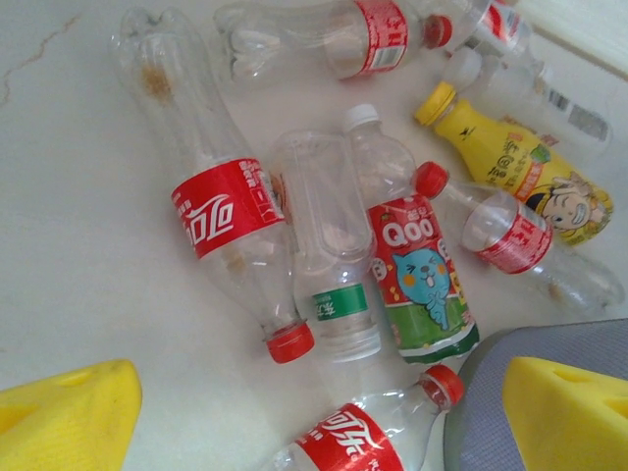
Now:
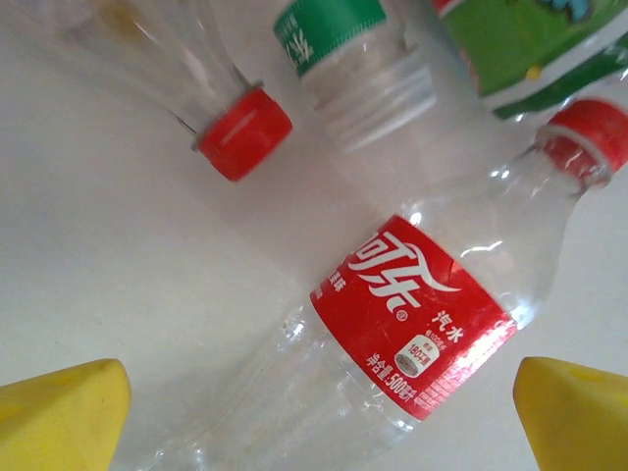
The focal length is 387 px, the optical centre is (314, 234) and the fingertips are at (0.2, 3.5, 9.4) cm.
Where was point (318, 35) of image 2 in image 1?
[339, 307]
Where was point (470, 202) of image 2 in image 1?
[388, 405]
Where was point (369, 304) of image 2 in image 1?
[336, 449]
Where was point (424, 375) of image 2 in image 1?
out of view
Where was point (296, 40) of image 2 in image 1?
[327, 305]
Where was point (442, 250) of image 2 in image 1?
[377, 426]
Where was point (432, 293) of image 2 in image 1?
[370, 448]
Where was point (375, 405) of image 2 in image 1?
out of view
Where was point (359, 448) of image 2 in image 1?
out of view
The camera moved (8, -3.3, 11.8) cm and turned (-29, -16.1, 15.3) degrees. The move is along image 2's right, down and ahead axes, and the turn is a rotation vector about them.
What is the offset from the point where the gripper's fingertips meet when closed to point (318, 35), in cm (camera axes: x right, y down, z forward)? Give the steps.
In image 1: (339, 307)
Lens distortion: small
Without the rotation = (339, 307) rotated by (29, 16.1, -15.3) degrees = (450, 78)
Disparity in x = 450 - 318 = 132 px
Pixels from centre = 450 - 314 = 136 px
Depth = (focal length · move right - pixels from centre · move ahead) / disparity = (387 · 8 - 136 · 11.8) / 132 = (3096 - 1604.8) / 132 = 1491.2 / 132 = 11.3 cm
Right of the camera = (x - centre x) · depth / focal length = (318 - 314) · 11.3 / 387 = 0.1 cm
Down from the camera = (y - centre y) · depth / focal length = (35 - 234) · 11.3 / 387 = -5.8 cm
Offset = (right, down, depth) - fingertips = (0.1, -5.8, 11.3) - (0.2, 3.5, 9.4) = (-0.1, -9.3, 1.9) cm
Would closing now pinch that exact spot? no
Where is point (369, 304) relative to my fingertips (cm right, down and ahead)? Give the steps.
In image 1: (336, 449)
Lens distortion: small
Without the rotation = (336, 449) rotated by (29, 16.1, -15.3) degrees = (469, 215)
Disparity in x = 469 - 369 = 100 px
Pixels from centre = 469 - 314 = 155 px
Depth = (focal length · move right - pixels from centre · move ahead) / disparity = (387 · 8 - 155 · 11.8) / 100 = (3096 - 1829) / 100 = 1267 / 100 = 12.7 cm
Right of the camera = (x - centre x) · depth / focal length = (369 - 314) · 12.7 / 387 = 1.8 cm
Down from the camera = (y - centre y) · depth / focal length = (304 - 234) · 12.7 / 387 = 2.3 cm
Offset = (right, down, depth) - fingertips = (1.8, 2.3, 12.7) - (0.2, 3.5, 9.4) = (1.6, -1.2, 3.3) cm
Would closing now pinch that exact spot? no
